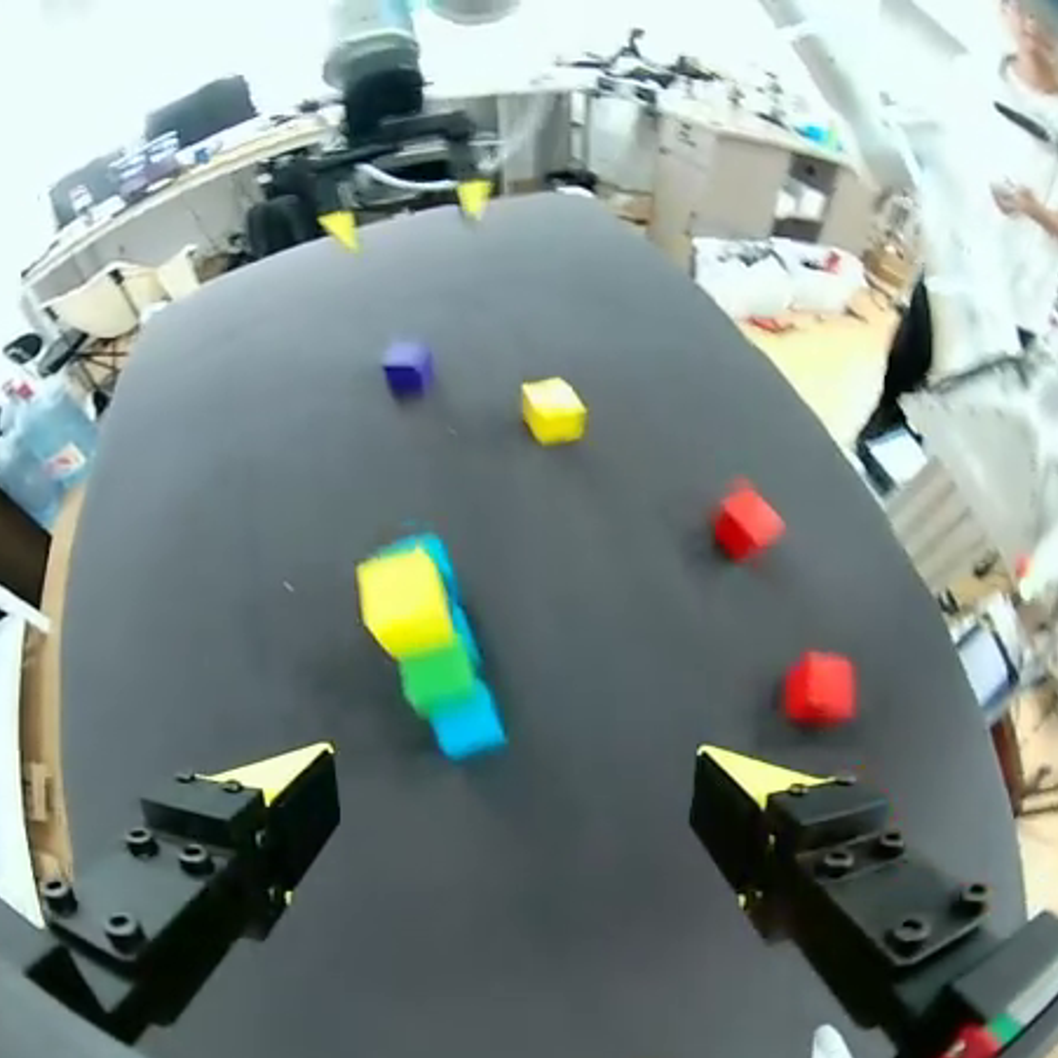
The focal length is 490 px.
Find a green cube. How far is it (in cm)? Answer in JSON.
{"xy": [439, 674], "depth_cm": 21.2}
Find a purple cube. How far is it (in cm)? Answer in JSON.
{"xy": [409, 362], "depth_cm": 35.3}
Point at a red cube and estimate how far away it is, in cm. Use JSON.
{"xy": [749, 526], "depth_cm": 27.9}
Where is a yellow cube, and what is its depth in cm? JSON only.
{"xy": [554, 411], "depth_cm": 32.5}
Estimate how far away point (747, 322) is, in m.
1.641
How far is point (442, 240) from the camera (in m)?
0.511
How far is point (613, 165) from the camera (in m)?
1.844
